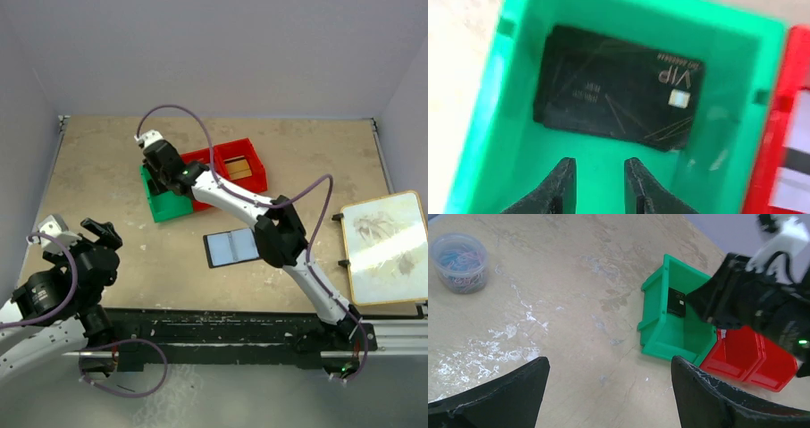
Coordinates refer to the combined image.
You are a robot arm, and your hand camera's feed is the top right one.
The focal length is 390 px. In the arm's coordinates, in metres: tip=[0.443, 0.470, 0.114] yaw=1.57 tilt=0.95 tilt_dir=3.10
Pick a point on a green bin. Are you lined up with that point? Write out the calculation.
Green bin: pixel (728, 169)
Where the gripper would land if lowered vertically: (593, 159)
Offset right in the picture ≈ 0.055 m
Offset up in the picture ≈ -0.003 m
Picture right, in the arm's axes = (cos(yaw), sin(yaw)) = (cos(1.57), sin(1.57)) = (0.001, 1.000)
Picture up, in the arm's axes = (-sin(yaw), cos(yaw)) = (-1.000, 0.001)
Move = offset right * picture right + offset up * picture up = 0.055 * (0.001, 1.000) + (-0.003) * (-1.000, 0.001) = (0.003, 0.055) m
Goal = tip + move = (0.443, 0.470) + (0.003, 0.055) = (0.446, 0.525) m
Length of the move = sqrt(0.003^2 + 0.055^2) = 0.055 m
Lined up (within 0.02 m)? 0.055 >= 0.02, so no
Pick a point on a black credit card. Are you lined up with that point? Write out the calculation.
Black credit card: pixel (617, 99)
Where the gripper would land if lowered vertically: (593, 159)
Offset right in the picture ≈ 0.014 m
Offset up in the picture ≈ 0.035 m
Picture right, in the arm's axes = (cos(yaw), sin(yaw)) = (cos(1.57), sin(1.57)) = (0.001, 1.000)
Picture up, in the arm's axes = (-sin(yaw), cos(yaw)) = (-1.000, 0.001)
Move = offset right * picture right + offset up * picture up = 0.014 * (0.001, 1.000) + 0.035 * (-1.000, 0.001) = (-0.035, 0.014) m
Goal = tip + move = (0.443, 0.470) + (-0.035, 0.014) = (0.408, 0.484) m
Length of the move = sqrt((-0.035)^2 + 0.014^2) = 0.038 m
Lined up (within 0.02 m)? 0.038 >= 0.02, so no
